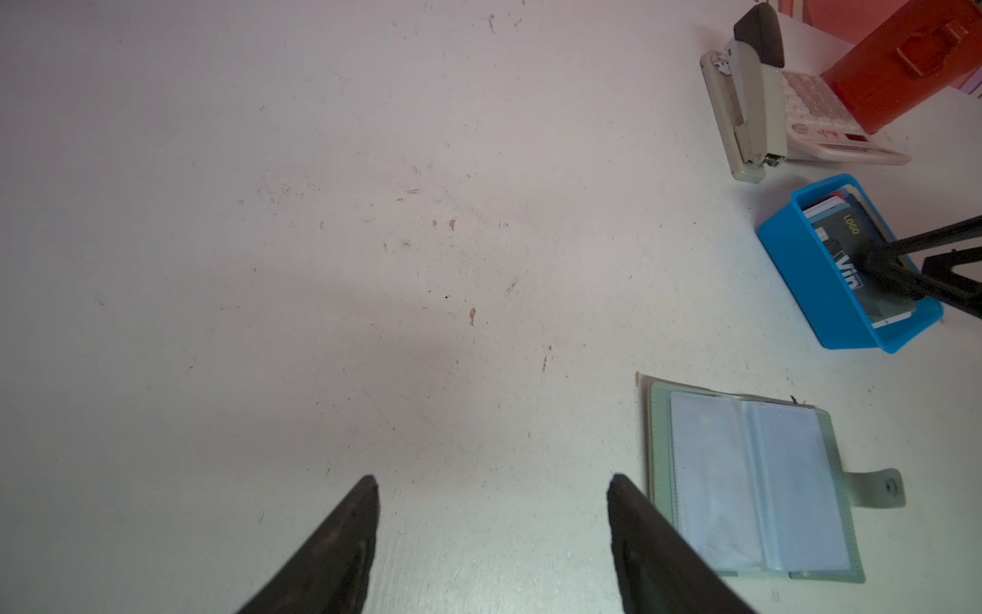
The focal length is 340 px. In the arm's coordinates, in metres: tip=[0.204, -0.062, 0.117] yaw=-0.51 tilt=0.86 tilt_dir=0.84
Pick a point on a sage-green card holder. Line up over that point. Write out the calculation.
Sage-green card holder: at (752, 487)
Going straight down, the gripper lands at: (442, 470)
Offset right in the picture ~ 0.203 m
Offset up in the picture ~ -0.014 m
Picture right, in the arm's axes = (cos(yaw), sin(yaw)) = (cos(-0.51), sin(-0.51)) = (0.873, -0.488)
Picture up, in the arm's axes = (-sin(yaw), cos(yaw)) = (0.488, 0.873)
Move = offset right * picture right + offset up * picture up = 0.203 * (0.873, -0.488) + (-0.014) * (0.488, 0.873) = (0.170, -0.111) m
New position = tip + move = (0.204, -0.062) + (0.170, -0.111) = (0.374, -0.173) m
Distance to move = sqrt(0.170**2 + (-0.111)**2) = 0.203 m
Lined up already (within 0.02 m)? 0.203 >= 0.02, so no
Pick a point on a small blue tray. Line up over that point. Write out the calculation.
Small blue tray: at (844, 329)
Going straight down, the gripper lands at: (442, 470)
Offset right in the picture ~ 0.306 m
Offset up in the picture ~ 0.088 m
Picture right, in the arm's axes = (cos(yaw), sin(yaw)) = (cos(-0.51), sin(-0.51)) = (0.873, -0.488)
Picture up, in the arm's axes = (-sin(yaw), cos(yaw)) = (0.488, 0.873)
Move = offset right * picture right + offset up * picture up = 0.306 * (0.873, -0.488) + 0.088 * (0.488, 0.873) = (0.310, -0.073) m
New position = tip + move = (0.204, -0.062) + (0.310, -0.073) = (0.514, -0.135) m
Distance to move = sqrt(0.310**2 + (-0.073)**2) = 0.318 m
Lined up already (within 0.02 m)? 0.318 >= 0.02, so no
